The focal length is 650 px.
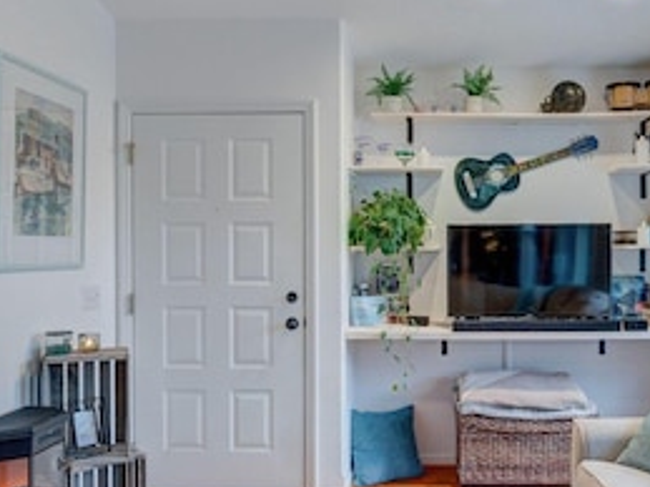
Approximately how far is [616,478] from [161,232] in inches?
99.6

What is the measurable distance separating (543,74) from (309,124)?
1.52 m

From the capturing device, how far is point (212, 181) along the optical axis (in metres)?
3.57

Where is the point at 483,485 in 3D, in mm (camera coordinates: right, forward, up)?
(861, 3317, -1294)

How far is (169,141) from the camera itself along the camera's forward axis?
3617 millimetres

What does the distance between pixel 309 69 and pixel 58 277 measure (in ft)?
5.10

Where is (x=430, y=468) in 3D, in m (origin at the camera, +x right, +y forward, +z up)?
(0.66, 3.79, -1.35)

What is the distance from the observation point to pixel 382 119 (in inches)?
154

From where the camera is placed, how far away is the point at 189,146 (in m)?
3.60

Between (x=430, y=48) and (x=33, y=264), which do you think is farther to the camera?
(x=430, y=48)

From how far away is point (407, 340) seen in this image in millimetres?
3643

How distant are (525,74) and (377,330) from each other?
1819 mm

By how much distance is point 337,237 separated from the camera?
343cm

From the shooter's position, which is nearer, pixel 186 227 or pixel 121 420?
pixel 121 420

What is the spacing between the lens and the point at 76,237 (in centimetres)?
327

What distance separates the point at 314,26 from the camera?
345cm

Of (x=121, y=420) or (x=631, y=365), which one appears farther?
(x=631, y=365)

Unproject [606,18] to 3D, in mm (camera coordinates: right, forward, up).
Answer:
(1433, 3123, 1133)

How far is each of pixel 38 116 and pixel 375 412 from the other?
228 centimetres

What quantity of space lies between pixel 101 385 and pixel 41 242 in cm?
66

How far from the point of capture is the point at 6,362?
2.73 meters
